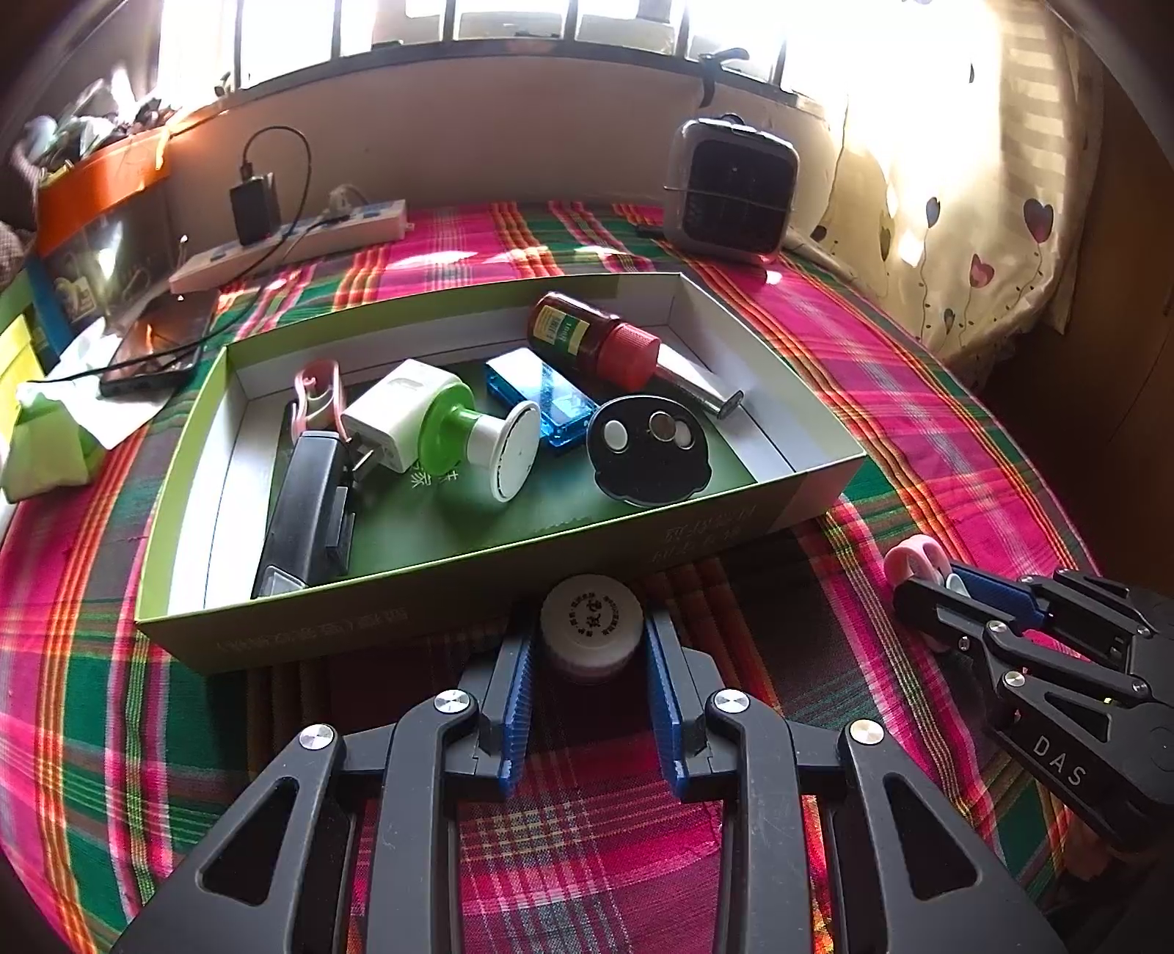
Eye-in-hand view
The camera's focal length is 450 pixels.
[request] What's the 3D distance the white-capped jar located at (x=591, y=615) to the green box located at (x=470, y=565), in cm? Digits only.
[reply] 3.4
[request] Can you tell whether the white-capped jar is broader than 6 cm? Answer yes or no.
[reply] No
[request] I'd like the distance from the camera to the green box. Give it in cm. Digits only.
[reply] 10.1
